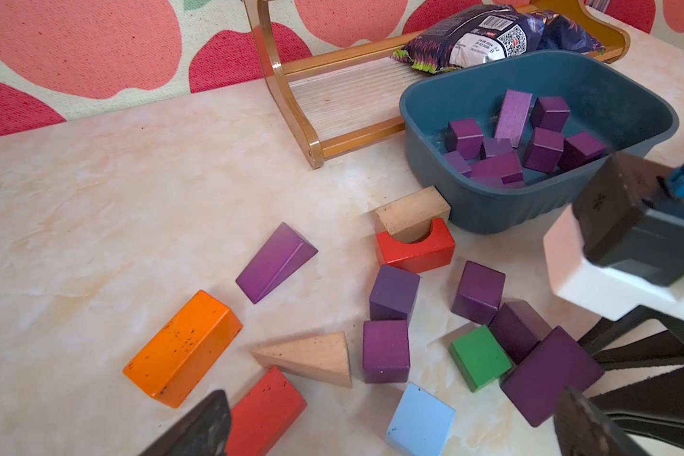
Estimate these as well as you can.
Query: What's the actual width across the wedge?
Result: Approximately 1.2 inches
Query: From the image, estimate how long the wedge really is.
Result: Approximately 2.4 inches
Query: Say the depth of the table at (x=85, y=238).
Result: Approximately 11.1 inches
Query: The storage bin at (x=491, y=211) and the wedge at (x=275, y=261): distance?
Result: Approximately 6.9 inches
